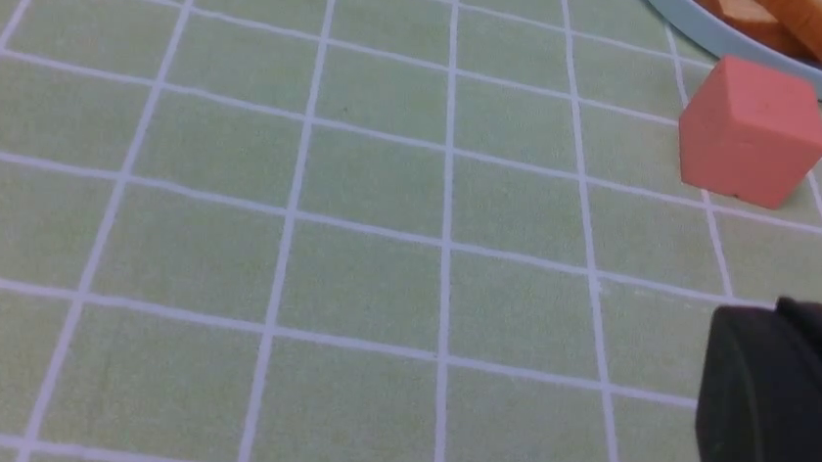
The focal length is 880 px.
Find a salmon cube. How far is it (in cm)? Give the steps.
Location: (751, 128)
Endpoints: (733, 196), (775, 70)
Size in the image = √((775 - 733)² + (196 - 70)²) = 133 px
Actual size ≈ 4.7 cm
Depth = focal length · actual size / size in the image = 880 · 4.7 / 133 = 31.1 cm
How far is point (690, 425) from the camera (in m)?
0.247
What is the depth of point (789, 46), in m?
0.371
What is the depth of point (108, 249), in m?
0.232
